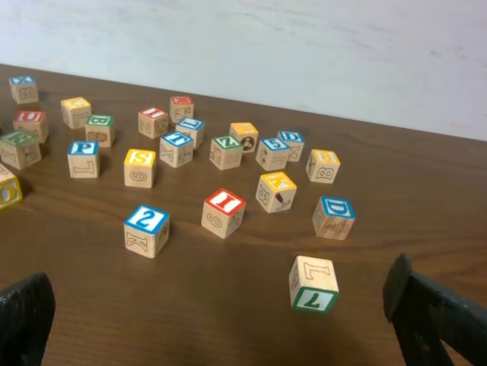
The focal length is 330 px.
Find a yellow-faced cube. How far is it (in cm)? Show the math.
Position in the image: (141, 158)
Endpoints: (137, 186), (141, 149)
Size in the image = √((141 − 137)² + (186 − 149)²) = 37 px
Actual size ≈ 4.0 cm
Distance = focal length × actual size ÷ size in the image = 330 × 4.0 ÷ 37 = 35.7 cm
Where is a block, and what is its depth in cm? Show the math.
Position in the image: (148, 222)
Endpoints: (138, 253), (153, 208)
Size in the image = √((153 − 138)² + (253 − 208)²) = 47 px
Actual size ≈ 4.1 cm
Distance = focal length × actual size ÷ size in the image = 330 × 4.1 ÷ 47 = 28.8 cm
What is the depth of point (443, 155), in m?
0.529
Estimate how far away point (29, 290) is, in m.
0.083
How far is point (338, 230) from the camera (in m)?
0.329
